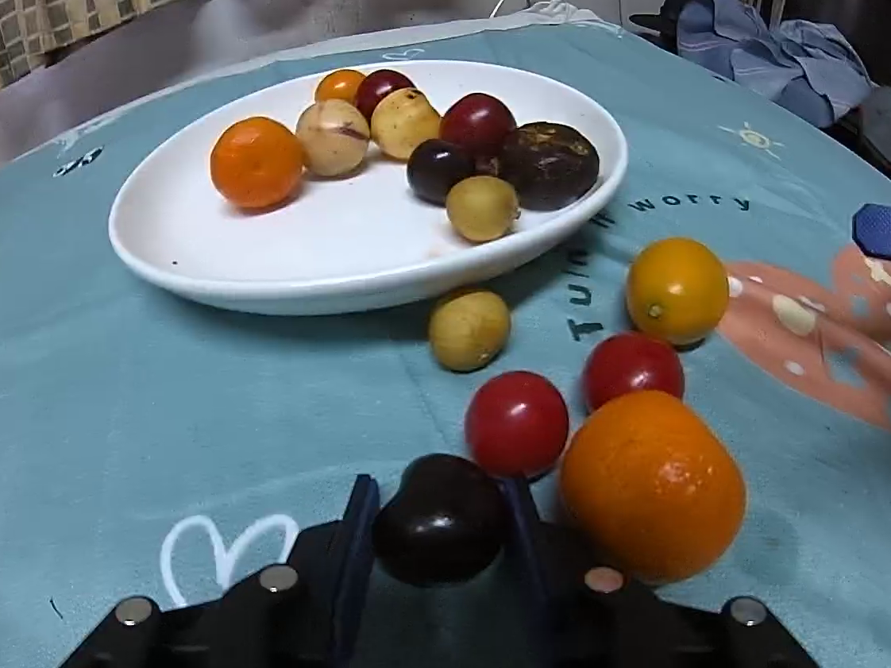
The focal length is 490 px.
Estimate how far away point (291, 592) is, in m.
0.074
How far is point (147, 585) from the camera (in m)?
0.110
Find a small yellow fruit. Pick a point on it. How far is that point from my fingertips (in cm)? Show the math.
Where the fingertips would meet: at (436, 490), depth ≈ 13.1 cm
Small yellow fruit: at (471, 322), depth ≈ 14.8 cm
Forward = object depth - fingertip depth = 14.8 - 13.1 = 1.7 cm
Right of the fingertips ≈ 1.0 cm
Down from the fingertips ≈ -4.7 cm
Straight-line distance = √(forward² + right² + down²) = √(1.7² + 1.0² + (-4.7)²) = 5.1 cm
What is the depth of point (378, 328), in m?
0.170
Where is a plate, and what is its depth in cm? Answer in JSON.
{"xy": [352, 244], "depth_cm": 19.7}
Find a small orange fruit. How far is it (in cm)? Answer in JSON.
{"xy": [657, 491], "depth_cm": 8.6}
